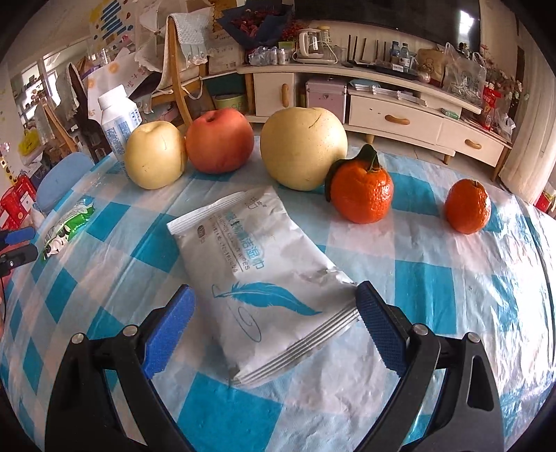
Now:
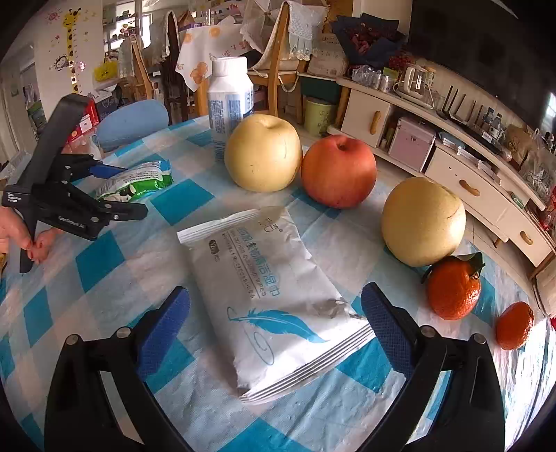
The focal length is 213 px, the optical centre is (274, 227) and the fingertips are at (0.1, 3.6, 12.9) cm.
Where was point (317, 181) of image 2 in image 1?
[198, 156]
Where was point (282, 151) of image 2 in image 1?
[162, 144]
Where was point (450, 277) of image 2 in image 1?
[345, 179]
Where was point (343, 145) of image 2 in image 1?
[212, 117]
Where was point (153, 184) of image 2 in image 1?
[81, 217]
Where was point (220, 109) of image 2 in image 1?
[115, 134]
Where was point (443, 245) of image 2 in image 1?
[320, 153]
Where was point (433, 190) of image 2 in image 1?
[289, 112]
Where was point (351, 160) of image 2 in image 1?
[218, 126]
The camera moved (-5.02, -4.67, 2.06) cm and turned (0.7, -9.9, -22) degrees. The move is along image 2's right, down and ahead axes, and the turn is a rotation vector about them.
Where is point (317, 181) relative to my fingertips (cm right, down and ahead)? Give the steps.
Same point in image 1: (198, 156)
Lens distortion: too large to triangulate
Depth by eye ≈ 19.2 cm
Right of the camera = (x − centre x) × depth ÷ focal length = (317 − 274) × 19.2 ÷ 213 = 3.9 cm
Down from the camera = (y − centre y) × depth ÷ focal length = (181 − 227) × 19.2 ÷ 213 = -4.1 cm
From the fingertips = (right, down, depth) − fingertips = (3.9, -4.1, 19.2) − (0.1, 3.6, 12.9) = (3.8, -7.7, 6.3) cm
Would the fingertips close on that exact spot? no
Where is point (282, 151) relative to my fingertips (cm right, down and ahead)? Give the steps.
Same point in image 1: (162, 144)
Lens distortion: too large to triangulate
Depth by eye ≈ 18.1 cm
Right of the camera ≈ 0.7 cm
Down from the camera ≈ -6.7 cm
From the fingertips = (right, down, depth) − fingertips = (0.7, -6.7, 18.1) − (0.1, 3.6, 12.9) = (0.6, -10.3, 5.2) cm
Would the fingertips close on that exact spot? no
